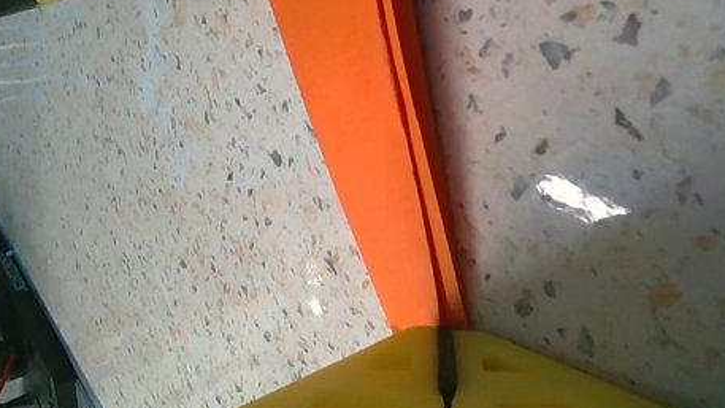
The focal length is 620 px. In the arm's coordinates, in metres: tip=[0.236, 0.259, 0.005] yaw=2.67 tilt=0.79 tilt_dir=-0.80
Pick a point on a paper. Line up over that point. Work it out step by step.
Paper: pixel (337, 16)
Where the gripper would land: (463, 356)
Offset right in the picture ~ -0.024 m
Offset up in the picture ~ 0.051 m
Picture right, in the arm's axes = (cos(yaw), sin(yaw)) = (cos(2.67), sin(2.67)) = (-0.891, 0.454)
Picture up, in the arm's axes = (-sin(yaw), cos(yaw)) = (-0.454, -0.891)
Move = offset right * picture right + offset up * picture up = -0.024 * (-0.891, 0.454) + 0.051 * (-0.454, -0.891) = (-0.002, -0.056) m
New position = tip + move = (0.236, 0.259) + (-0.002, -0.056) = (0.234, 0.203) m
Distance to move = sqrt((-0.002)**2 + (-0.056)**2) = 0.056 m
Lined up already (within 0.02 m)? 0.056 >= 0.02, so no
